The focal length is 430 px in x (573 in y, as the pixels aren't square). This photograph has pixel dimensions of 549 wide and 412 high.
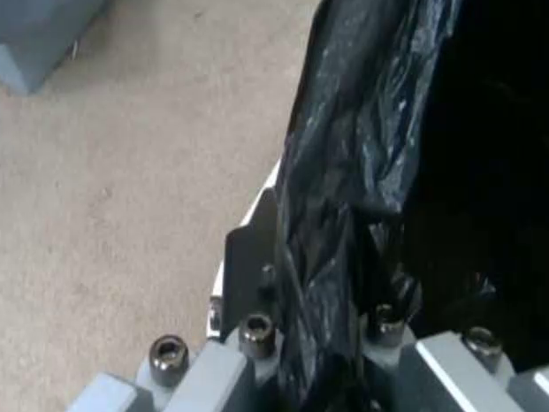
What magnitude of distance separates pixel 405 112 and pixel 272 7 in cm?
55.8

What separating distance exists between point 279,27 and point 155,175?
240mm

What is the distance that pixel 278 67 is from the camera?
584 mm

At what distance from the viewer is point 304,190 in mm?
112

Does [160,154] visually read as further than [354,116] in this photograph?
Yes

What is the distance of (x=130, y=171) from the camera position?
514mm

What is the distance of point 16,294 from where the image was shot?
0.446m

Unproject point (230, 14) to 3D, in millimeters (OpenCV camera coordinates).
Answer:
(-64, -205, 623)

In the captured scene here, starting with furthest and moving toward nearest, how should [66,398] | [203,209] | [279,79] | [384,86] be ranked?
[279,79] → [203,209] → [66,398] → [384,86]

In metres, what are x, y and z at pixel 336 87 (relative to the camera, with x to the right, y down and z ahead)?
(0.016, -0.023, 0.115)

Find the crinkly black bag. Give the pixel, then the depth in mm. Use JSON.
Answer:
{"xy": [340, 169], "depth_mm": 110}

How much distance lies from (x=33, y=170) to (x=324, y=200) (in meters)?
0.509

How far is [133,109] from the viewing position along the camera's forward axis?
1.811 feet

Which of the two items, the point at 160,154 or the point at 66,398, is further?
the point at 160,154

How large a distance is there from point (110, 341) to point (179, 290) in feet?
0.268

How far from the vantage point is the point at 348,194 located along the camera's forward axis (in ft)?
0.352

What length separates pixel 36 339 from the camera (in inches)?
16.82

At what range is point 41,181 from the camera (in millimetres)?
504
